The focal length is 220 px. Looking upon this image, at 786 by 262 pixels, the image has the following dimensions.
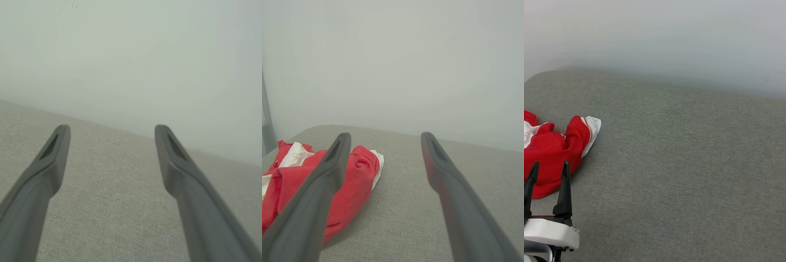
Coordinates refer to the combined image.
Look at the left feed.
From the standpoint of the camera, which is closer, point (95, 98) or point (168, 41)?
point (168, 41)

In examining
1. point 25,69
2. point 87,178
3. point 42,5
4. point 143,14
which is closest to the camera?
point 87,178

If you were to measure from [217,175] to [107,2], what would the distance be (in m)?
0.47

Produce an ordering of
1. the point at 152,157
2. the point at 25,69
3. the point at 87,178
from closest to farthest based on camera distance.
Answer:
1. the point at 87,178
2. the point at 152,157
3. the point at 25,69

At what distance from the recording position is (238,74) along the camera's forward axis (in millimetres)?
520

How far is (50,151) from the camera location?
89 millimetres

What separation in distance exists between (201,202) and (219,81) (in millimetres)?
524

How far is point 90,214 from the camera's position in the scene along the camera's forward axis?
28.6cm

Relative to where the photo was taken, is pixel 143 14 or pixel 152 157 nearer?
pixel 152 157

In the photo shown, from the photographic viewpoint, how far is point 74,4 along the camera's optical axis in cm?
53.5

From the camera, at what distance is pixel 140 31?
0.53 m

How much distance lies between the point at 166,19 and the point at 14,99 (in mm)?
586

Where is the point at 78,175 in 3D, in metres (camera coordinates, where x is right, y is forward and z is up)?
(-0.084, 0.342, -0.071)

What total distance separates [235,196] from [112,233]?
209mm

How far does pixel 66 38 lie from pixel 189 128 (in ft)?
1.42

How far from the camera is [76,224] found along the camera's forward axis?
0.27 meters

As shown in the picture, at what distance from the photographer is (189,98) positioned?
0.58m

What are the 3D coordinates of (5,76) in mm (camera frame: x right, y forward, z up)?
(-446, 708, 193)

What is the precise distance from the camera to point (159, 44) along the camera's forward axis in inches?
20.91

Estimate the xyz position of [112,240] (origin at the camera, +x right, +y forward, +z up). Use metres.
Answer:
(-0.022, 0.261, -0.131)

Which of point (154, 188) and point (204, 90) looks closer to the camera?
point (154, 188)

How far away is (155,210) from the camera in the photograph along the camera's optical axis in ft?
1.01

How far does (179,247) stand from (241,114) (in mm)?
409
